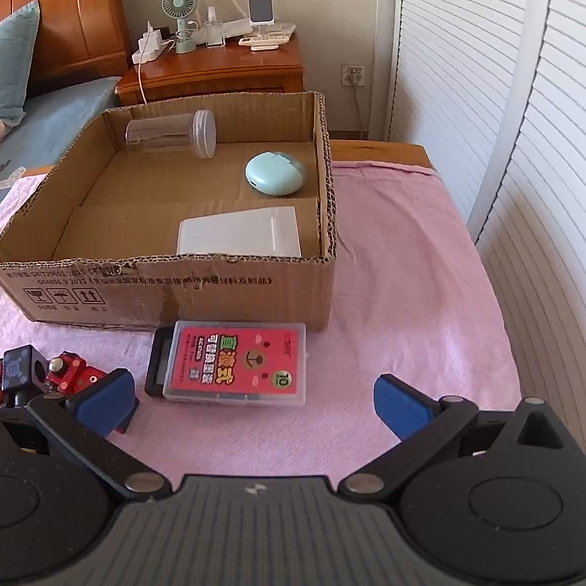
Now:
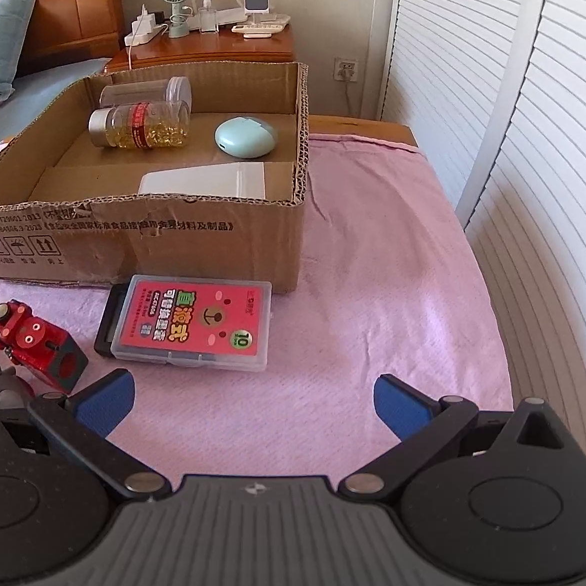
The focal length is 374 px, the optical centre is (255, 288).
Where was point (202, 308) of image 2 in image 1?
[244, 352]
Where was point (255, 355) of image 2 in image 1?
[295, 393]
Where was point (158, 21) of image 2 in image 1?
[164, 37]
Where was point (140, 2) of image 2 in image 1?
[145, 19]
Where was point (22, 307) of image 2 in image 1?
[76, 360]
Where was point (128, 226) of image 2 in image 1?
[173, 281]
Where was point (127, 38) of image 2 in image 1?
[134, 56]
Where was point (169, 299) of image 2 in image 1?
[213, 344]
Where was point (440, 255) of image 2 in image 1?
[457, 284]
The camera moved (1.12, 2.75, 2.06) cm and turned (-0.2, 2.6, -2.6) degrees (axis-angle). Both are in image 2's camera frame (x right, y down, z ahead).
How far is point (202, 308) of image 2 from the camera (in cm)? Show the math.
Same point in image 1: (244, 352)
Lens distortion: small
Without the rotation = (244, 352) rotated by (0.2, -2.6, 2.6) degrees = (224, 350)
Shift in y = 350 - 308 = 42 px
Pixels from centre = 350 - 288 = 62 px
Depth = (focal length * move down - pixels from centre * move ahead) / shift = (374 * 2.75 - 62 * 2.06) / 42 = (1028.5 - 127.72) / 42 = 900.78 / 42 = 21.4 cm
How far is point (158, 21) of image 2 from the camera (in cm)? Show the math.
Same point in image 1: (164, 37)
Lens distortion: too large to triangulate
Depth by eye ≈ 91.2 cm
